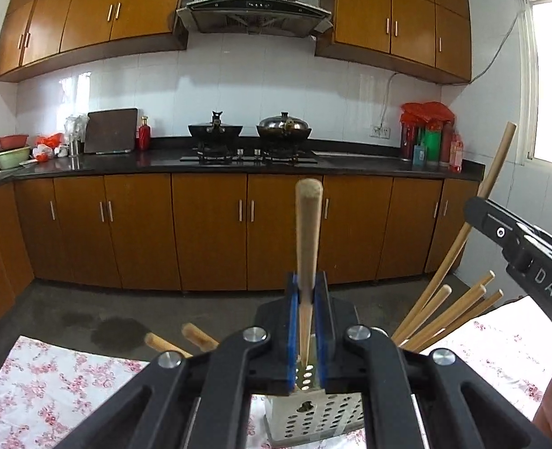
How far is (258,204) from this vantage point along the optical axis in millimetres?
1306

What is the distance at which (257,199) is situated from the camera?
129.7 centimetres

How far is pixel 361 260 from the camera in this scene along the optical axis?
59.40 inches

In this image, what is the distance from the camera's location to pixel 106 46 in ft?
3.714

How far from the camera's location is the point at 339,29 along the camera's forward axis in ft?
3.974

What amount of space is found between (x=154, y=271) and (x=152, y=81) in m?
1.183

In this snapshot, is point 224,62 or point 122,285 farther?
point 224,62

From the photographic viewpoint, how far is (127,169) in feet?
3.792

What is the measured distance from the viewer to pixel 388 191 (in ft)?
4.516

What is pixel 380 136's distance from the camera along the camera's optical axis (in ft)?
5.938

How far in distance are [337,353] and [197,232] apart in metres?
1.302

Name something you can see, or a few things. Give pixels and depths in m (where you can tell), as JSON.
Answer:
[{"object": "perforated metal holder", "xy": [319, 414], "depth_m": 0.219}, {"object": "floral cloth", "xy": [60, 391]}, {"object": "light wooden utensil handle", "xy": [307, 226]}]

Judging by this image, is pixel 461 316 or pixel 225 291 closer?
pixel 461 316

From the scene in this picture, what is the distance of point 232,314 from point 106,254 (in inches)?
29.59

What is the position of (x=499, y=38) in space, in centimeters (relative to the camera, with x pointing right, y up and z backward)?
(140.9, 120.6, -101.6)

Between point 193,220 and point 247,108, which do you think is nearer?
point 193,220

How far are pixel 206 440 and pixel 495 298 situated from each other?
184 mm

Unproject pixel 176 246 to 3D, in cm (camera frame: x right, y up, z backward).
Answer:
(-50.5, -11.3, -132.3)
